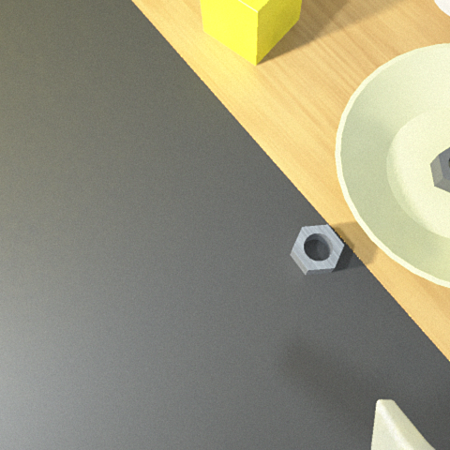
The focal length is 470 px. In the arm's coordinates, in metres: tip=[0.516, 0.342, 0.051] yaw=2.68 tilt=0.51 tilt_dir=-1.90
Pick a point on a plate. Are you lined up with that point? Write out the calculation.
Plate: pixel (405, 147)
Where the gripper would land: (208, 398)
Error right in the picture: about 0.117 m
Error up in the picture: about 0.151 m
Picture right, in the arm's axes = (cos(yaw), sin(yaw)) = (cos(2.68), sin(2.68)) = (-0.895, 0.445)
Picture up, in the arm's axes = (-sin(yaw), cos(yaw)) = (-0.445, -0.895)
Move = error right * picture right + error up * picture up = 0.117 * (-0.895, 0.445) + 0.151 * (-0.445, -0.895) = (-0.172, -0.083) m
Target = tip + move = (0.516, 0.342) + (-0.172, -0.083) = (0.344, 0.259) m
Length of the move = sqrt((-0.172)^2 + (-0.083)^2) = 0.191 m
Lined up (within 0.02 m)? 0.191 >= 0.02, so no
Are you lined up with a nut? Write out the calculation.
Nut: pixel (322, 236)
Where the gripper would land: (208, 398)
Error right in the picture: about 0.064 m
Error up in the picture: about 0.092 m
Picture right, in the arm's axes = (cos(yaw), sin(yaw)) = (cos(2.68), sin(2.68)) = (-0.895, 0.445)
Picture up, in the arm's axes = (-sin(yaw), cos(yaw)) = (-0.445, -0.895)
Move = error right * picture right + error up * picture up = 0.064 * (-0.895, 0.445) + 0.092 * (-0.445, -0.895) = (-0.098, -0.054) m
Target = tip + move = (0.516, 0.342) + (-0.098, -0.054) = (0.418, 0.288) m
Length of the move = sqrt((-0.098)^2 + (-0.054)^2) = 0.112 m
Lined up (within 0.02 m)? 0.112 >= 0.02, so no
